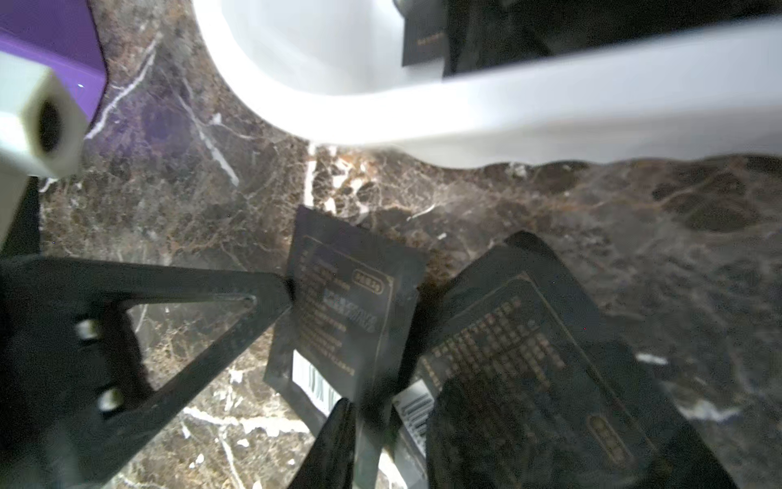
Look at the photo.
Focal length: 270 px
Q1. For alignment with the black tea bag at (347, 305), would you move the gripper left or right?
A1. Left, no doubt.

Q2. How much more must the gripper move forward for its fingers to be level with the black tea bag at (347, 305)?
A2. I'd say 32 mm.

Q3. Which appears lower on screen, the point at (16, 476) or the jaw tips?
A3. In the frame, the point at (16, 476) appears lower than the jaw tips.

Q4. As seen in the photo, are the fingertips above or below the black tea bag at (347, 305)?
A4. The fingertips appear below the black tea bag at (347, 305) in the photo.

